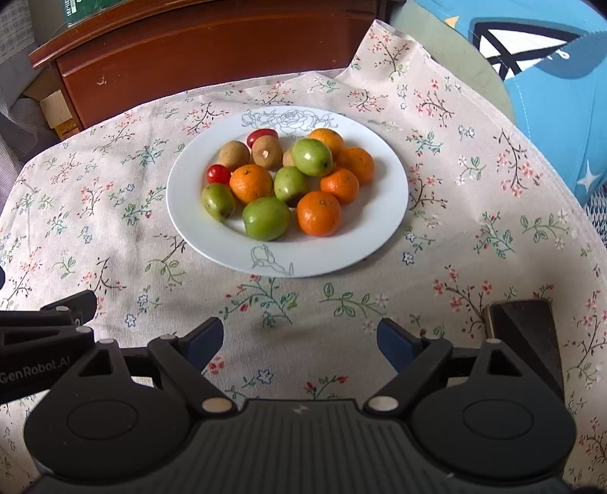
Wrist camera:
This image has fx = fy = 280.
dist the green fruit at pixel (x=266, y=217) to the cherry tomato at pixel (x=218, y=174):
6 cm
the green fruit at pixel (x=266, y=217) camera distance:
18 cm
breadth of the green fruit at pixel (x=266, y=217):
3 cm
the white plate at pixel (x=371, y=218) depth value:
21 cm
